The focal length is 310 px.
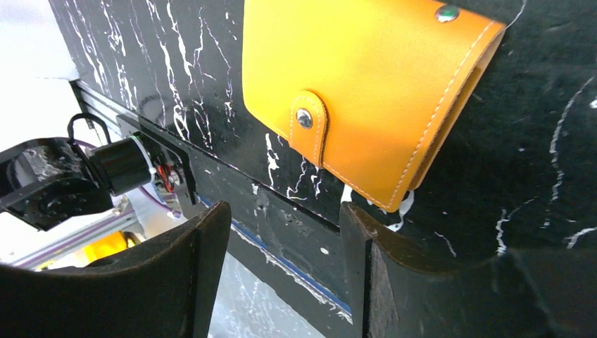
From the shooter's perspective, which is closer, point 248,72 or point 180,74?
point 248,72

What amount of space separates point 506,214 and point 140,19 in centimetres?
30.5

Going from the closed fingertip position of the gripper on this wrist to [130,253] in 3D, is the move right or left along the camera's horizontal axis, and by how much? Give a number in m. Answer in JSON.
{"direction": "left", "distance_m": 0.039}

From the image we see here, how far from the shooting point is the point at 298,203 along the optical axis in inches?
8.22

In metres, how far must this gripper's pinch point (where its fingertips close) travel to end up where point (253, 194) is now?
0.107

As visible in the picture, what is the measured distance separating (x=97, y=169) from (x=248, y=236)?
191 millimetres

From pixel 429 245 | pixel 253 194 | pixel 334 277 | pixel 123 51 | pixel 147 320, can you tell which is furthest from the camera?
pixel 123 51

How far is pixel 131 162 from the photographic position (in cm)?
35.5

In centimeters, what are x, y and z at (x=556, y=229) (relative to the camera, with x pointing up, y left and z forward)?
(-2.0, -8.9, 10.4)

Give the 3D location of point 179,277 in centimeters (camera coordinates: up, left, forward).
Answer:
(-2.9, 3.3, 8.4)

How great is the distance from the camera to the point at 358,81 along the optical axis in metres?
0.113

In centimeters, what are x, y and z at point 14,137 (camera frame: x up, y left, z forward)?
(6.1, 50.2, 53.2)

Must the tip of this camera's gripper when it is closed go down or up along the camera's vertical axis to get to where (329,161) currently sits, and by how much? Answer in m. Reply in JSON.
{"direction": "up", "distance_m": 0.023}

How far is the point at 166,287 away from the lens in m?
0.076

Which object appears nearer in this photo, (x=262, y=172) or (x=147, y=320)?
(x=147, y=320)

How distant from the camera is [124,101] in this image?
396 mm

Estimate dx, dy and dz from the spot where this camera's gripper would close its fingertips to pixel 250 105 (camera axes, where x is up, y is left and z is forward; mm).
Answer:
(55, 19, 20)

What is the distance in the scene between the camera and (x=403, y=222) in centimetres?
15.0

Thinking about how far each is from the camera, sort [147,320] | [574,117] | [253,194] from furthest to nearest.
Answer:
[253,194] → [574,117] → [147,320]

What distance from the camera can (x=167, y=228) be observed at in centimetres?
51.2

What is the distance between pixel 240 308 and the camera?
0.402 m

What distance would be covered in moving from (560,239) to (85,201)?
0.379 m

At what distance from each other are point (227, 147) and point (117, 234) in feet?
2.172

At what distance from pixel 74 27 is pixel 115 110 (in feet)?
0.396

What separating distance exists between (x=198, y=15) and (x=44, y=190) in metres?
0.226

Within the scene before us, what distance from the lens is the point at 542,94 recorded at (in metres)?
0.092

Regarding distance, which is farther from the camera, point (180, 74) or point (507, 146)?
point (180, 74)
